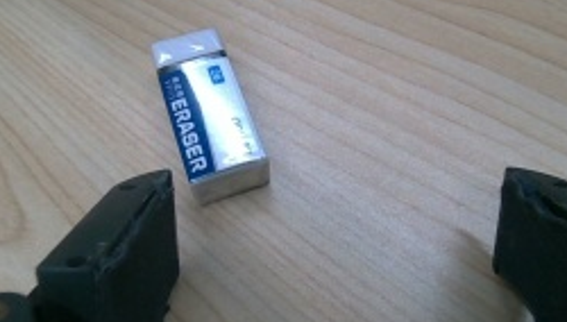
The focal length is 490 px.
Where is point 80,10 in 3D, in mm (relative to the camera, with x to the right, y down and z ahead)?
(-59, -44, 145)

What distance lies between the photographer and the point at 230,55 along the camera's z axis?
0.443ft

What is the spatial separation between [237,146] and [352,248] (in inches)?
1.30

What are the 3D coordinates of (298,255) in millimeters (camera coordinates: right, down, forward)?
(3, 20, 106)

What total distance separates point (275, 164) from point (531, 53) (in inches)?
3.09

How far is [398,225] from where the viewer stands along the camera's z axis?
0.357 feet

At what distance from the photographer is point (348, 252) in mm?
106

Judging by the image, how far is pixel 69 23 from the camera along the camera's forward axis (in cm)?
14.2

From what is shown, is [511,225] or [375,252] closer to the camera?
[511,225]

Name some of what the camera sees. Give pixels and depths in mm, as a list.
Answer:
- eraser (207, 116): 108 mm

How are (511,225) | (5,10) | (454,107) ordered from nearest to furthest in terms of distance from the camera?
(511,225), (454,107), (5,10)

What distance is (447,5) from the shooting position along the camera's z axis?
0.144 meters

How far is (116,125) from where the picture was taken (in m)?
0.123

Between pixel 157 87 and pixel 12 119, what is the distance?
0.037 meters

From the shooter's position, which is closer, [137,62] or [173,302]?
[173,302]

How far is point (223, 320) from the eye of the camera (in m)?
0.099

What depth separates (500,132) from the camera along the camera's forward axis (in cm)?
12.1

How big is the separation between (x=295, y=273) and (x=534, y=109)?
0.075 m
